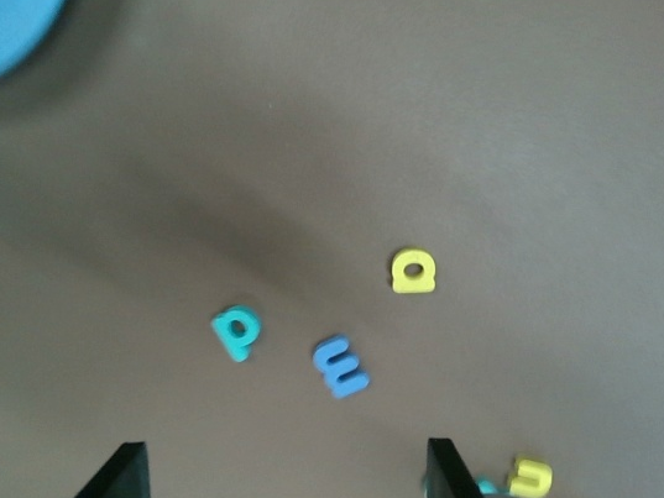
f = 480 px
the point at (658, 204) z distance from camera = 26.7 centimeters
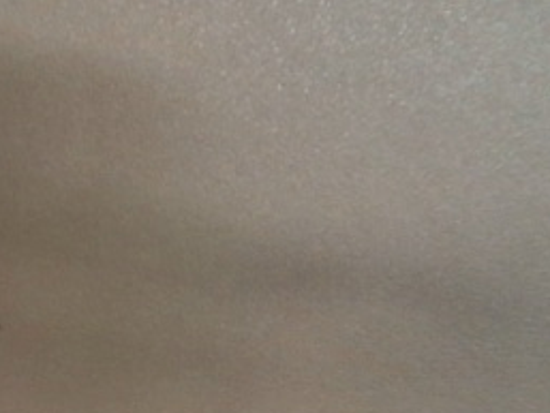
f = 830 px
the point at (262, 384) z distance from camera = 15.7 centimeters
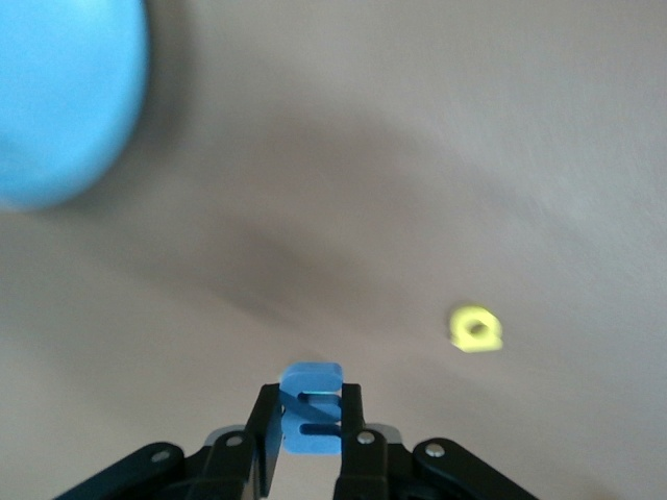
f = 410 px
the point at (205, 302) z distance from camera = 26.2 centimeters
